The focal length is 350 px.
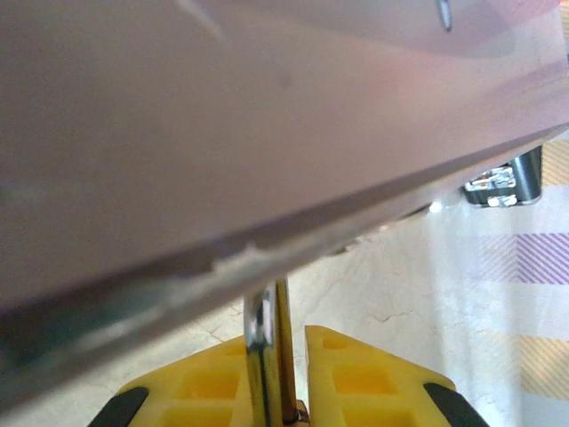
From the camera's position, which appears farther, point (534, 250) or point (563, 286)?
point (534, 250)

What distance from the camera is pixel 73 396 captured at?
0.093 m

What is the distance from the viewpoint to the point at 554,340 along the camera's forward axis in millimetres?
553

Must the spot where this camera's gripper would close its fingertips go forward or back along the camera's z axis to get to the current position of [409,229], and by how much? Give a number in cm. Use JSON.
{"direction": "forward", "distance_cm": 16.6}

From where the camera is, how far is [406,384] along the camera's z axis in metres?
0.063

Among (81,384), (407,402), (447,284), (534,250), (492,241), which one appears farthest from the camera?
(534,250)

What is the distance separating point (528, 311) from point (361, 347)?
26.09 inches

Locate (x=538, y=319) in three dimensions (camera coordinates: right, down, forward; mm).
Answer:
(431, 175, 574)

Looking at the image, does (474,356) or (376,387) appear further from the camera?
(474,356)

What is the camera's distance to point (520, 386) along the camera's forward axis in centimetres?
56.0

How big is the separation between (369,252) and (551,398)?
552 millimetres

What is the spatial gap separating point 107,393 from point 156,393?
2.02 inches

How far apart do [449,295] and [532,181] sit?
0.127 metres

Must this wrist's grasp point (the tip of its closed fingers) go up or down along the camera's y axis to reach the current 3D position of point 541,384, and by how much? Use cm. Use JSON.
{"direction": "down", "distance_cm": 23.3}

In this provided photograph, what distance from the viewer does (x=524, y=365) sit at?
1.860ft

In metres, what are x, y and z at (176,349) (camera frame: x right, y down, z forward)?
(-0.034, 0.045, 0.116)

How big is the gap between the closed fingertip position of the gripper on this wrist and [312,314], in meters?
0.079

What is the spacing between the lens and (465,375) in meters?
0.334

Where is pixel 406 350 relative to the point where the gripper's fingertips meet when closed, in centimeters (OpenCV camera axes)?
(8.8, 6.0, 14.9)

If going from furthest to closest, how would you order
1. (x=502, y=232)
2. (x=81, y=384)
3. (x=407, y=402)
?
(x=502, y=232) → (x=81, y=384) → (x=407, y=402)

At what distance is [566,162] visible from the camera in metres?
0.616

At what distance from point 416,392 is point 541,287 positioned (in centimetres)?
67.8

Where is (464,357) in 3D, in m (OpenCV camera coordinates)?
(0.180, 0.138, 0.336)

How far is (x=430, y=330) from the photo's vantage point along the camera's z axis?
0.906 ft

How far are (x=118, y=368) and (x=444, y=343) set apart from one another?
0.919ft

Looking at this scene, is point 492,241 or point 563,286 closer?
point 492,241

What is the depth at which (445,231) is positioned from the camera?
32.0 centimetres
